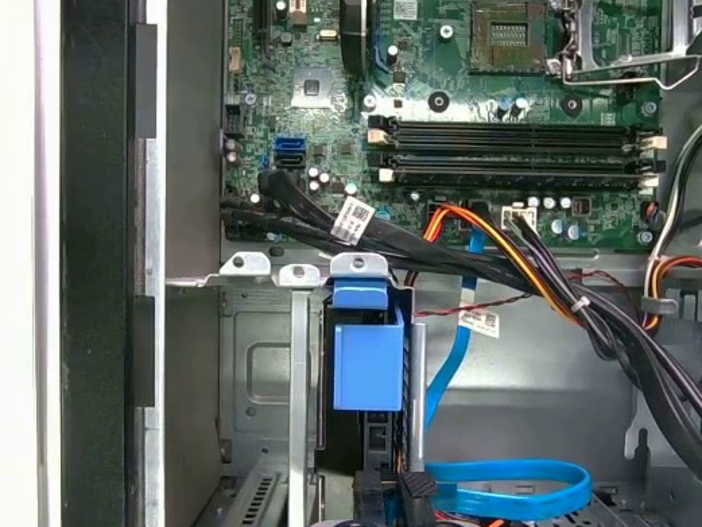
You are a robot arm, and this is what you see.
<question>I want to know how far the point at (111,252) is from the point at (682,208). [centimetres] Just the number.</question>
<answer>29.5</answer>
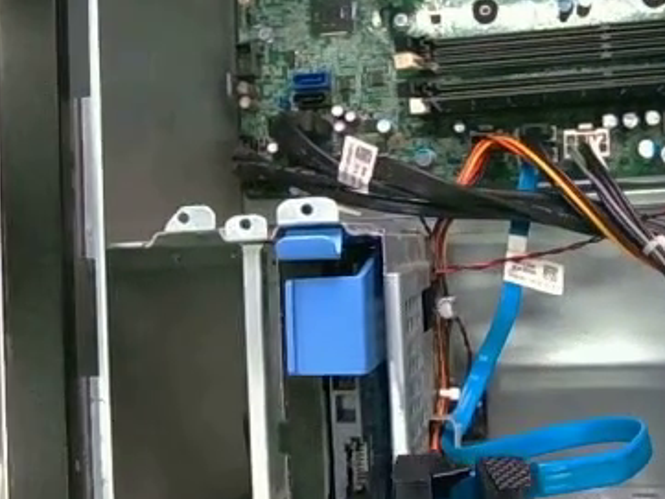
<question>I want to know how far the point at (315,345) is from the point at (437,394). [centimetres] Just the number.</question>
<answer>8.7</answer>
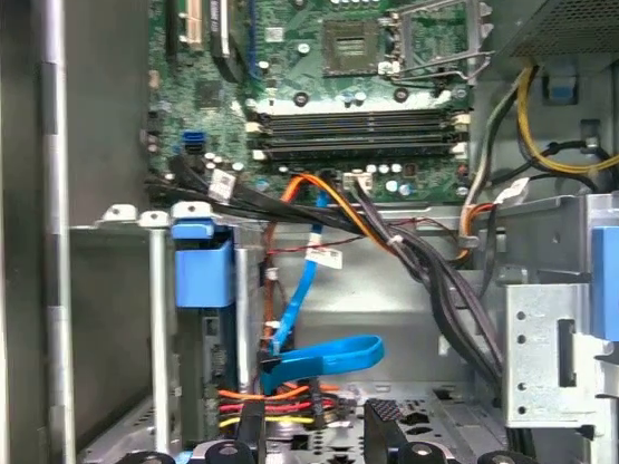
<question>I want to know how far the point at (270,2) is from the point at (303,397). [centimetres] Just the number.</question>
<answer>29.3</answer>
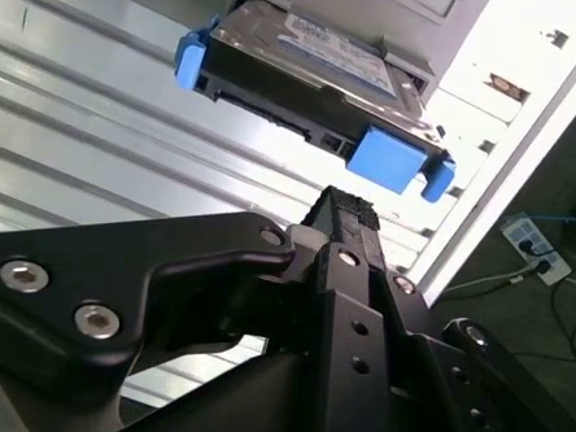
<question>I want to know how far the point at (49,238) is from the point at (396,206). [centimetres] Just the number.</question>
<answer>33.0</answer>
